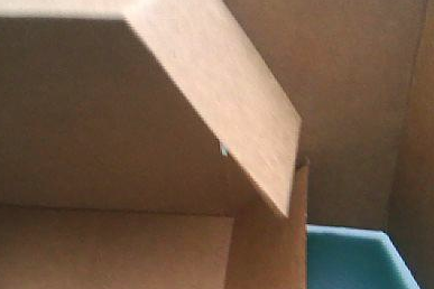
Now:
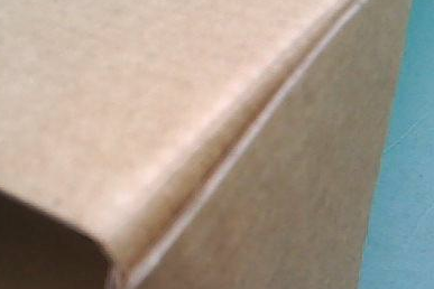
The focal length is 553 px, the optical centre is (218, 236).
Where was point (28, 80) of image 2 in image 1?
[151, 45]
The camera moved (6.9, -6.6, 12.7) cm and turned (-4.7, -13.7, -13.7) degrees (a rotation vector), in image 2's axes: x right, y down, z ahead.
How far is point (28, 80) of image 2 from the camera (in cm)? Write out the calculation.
In image 1: (151, 45)
Lens distortion: small
With the camera's turn undone = (151, 45) rotated by (4.7, 13.7, 13.7) degrees = (338, -4)
Parallax in x = 338 - 28 = 310 px
Pixels from centre = 338 - 218 = 120 px
Depth = (focal length · move right - pixels from centre · move ahead) / parallax = (553 · 6.9 - 120 · 12.7) / 310 = (3815.7 - 1524) / 310 = 2291.7 / 310 = 7.4 cm
